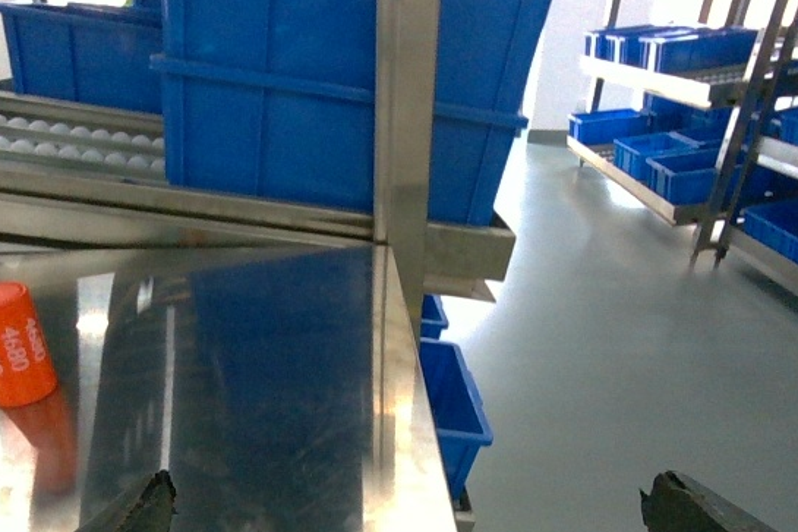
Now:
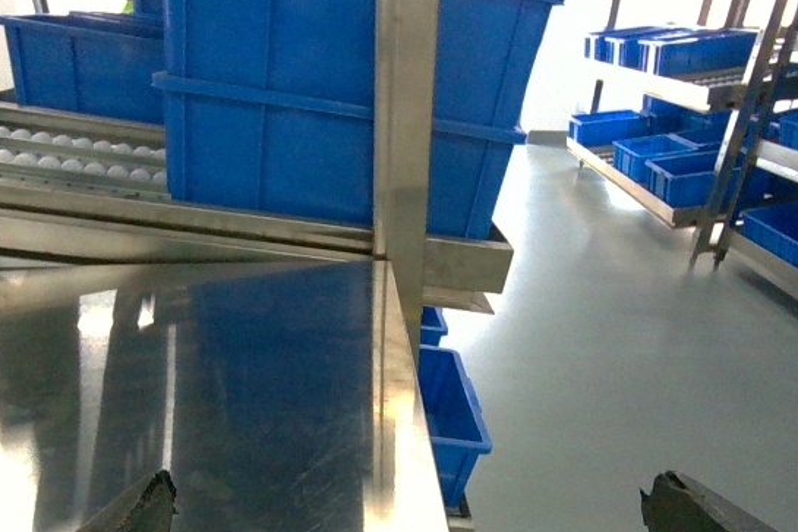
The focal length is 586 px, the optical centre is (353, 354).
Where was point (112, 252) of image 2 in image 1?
[109, 237]
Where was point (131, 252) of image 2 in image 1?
[128, 237]
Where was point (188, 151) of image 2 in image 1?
[186, 136]
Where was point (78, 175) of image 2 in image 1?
[75, 162]
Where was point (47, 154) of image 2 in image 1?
[44, 142]
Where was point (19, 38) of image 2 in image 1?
[16, 26]
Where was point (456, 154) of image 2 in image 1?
[457, 139]
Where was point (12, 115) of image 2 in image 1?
[9, 103]
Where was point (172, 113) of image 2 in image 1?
[169, 96]
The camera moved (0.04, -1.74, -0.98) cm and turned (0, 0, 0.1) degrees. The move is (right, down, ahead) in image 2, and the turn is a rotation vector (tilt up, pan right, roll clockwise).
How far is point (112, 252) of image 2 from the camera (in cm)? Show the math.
Match in image 1: (109, 237)
Lens distortion: small
Without the rotation = (109, 237) rotated by (0, 0, -0.1) degrees = (109, 237)
Shift in y = 237 - 252 = -15 px
Pixels from centre = 237 - 354 = -117 px
Depth = (focal length * move down - pixels from centre * move ahead) / shift = (586 * (-1.74) - (-117) * (-0.98)) / (-15) = (-1019.64 - 114.66) / (-15) = -1134.3 / (-15) = 75.6 cm
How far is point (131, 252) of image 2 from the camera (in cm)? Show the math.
Match in image 1: (128, 237)
Lens distortion: small
Without the rotation = (128, 237) rotated by (0, 0, -0.1) degrees = (128, 237)
Shift in y = 237 - 252 = -15 px
Pixels from centre = 237 - 354 = -117 px
Depth = (focal length * move down - pixels from centre * move ahead) / shift = (586 * (-1.74) - (-117) * (-0.98)) / (-15) = (-1019.64 - 114.66) / (-15) = -1134.3 / (-15) = 75.6 cm
